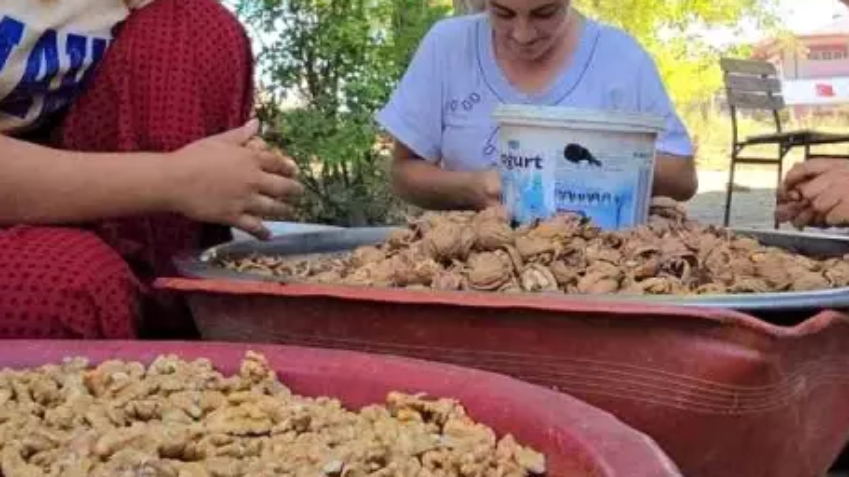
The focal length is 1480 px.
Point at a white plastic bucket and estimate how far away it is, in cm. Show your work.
Position in the image: (578, 164)
Opposite edges: (498, 155), (650, 170)
Size in the image = sqrt((650 - 498)**2 + (170 - 155)**2) = 153 px
Actual size ~ 15.6 cm
Distance from the camera = focal length * actual size / size in the image = 1480 * 15.6 / 153 = 150.9 cm
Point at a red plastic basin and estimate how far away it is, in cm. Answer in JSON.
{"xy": [617, 366], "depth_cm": 114.8}
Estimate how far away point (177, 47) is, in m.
1.735
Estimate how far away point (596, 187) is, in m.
1.512
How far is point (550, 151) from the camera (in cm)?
151.7
